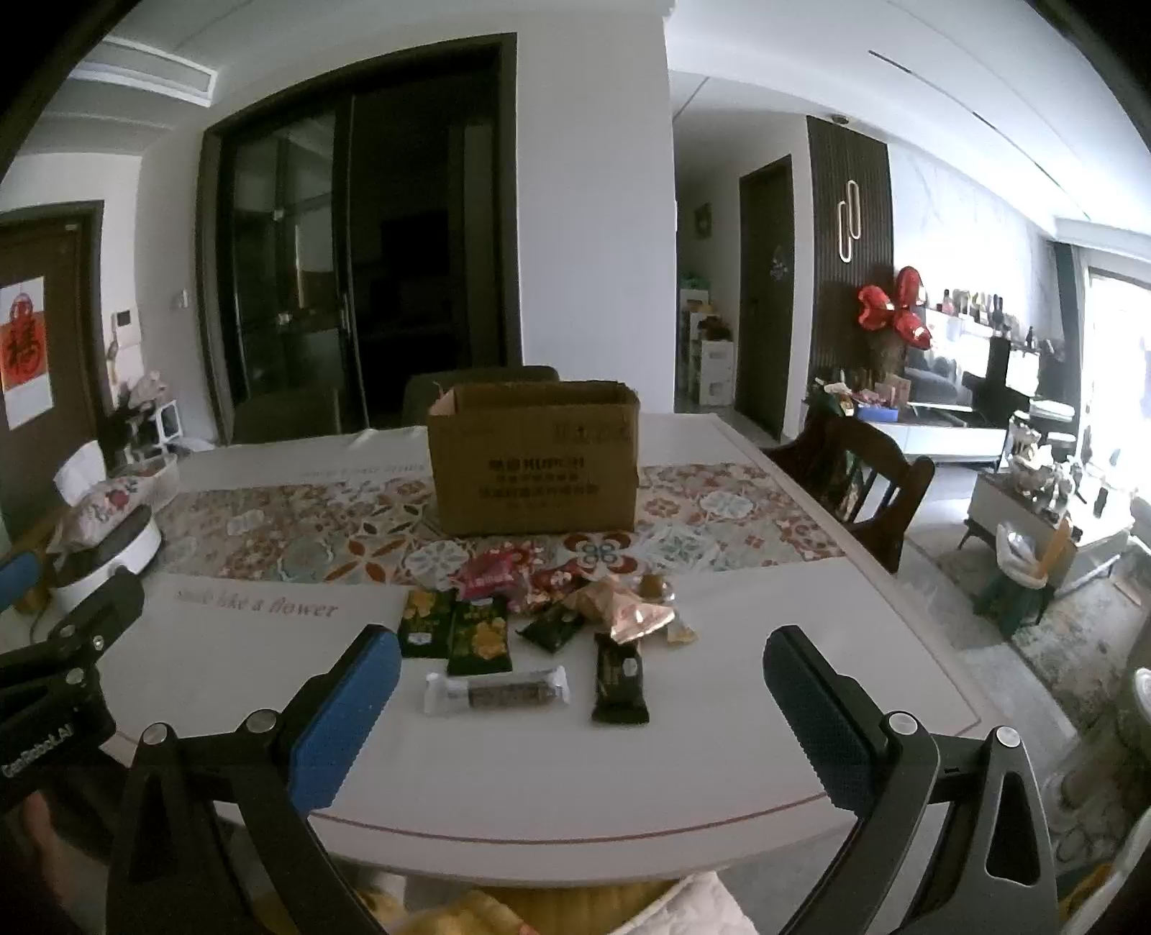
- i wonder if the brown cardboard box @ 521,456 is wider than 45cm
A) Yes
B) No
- B)
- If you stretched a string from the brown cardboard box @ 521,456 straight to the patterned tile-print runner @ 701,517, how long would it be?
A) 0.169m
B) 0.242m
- B)
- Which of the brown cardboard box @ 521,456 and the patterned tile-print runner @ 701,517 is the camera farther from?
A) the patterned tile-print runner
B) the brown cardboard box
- A)
